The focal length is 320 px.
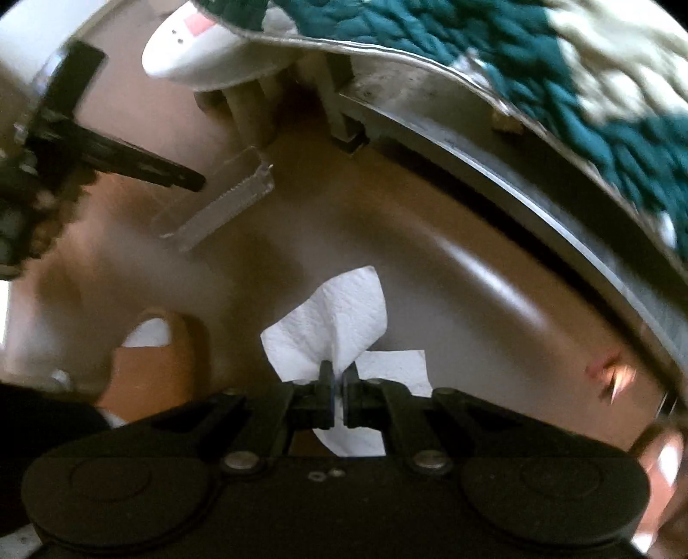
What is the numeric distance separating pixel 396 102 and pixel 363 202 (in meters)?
0.120

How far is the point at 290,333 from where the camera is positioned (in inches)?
5.64

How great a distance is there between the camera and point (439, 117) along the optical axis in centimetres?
21.8

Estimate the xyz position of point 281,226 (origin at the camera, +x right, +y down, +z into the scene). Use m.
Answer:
(-0.062, -0.068, 0.336)

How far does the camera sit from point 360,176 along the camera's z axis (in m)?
0.336

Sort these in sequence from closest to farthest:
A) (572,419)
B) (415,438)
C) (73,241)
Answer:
(415,438)
(572,419)
(73,241)

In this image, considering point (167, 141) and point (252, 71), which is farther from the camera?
point (167, 141)

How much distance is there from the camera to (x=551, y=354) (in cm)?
26.6

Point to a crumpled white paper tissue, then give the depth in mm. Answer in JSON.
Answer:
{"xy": [336, 323], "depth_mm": 133}

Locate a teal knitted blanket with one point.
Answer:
(516,64)

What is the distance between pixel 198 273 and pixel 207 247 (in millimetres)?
33

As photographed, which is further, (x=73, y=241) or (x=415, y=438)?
(x=73, y=241)

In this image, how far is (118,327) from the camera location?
1.133ft

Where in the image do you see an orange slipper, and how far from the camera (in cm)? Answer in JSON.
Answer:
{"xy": [150, 366], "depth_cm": 26.5}

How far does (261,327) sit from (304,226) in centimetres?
11.4

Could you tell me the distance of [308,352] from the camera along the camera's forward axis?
0.451 ft

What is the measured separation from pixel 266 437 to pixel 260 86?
38.1cm

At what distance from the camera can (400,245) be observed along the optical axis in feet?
1.026

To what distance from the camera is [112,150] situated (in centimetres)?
14.8

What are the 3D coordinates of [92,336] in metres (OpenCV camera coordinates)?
(-0.350, 0.067, 0.350)
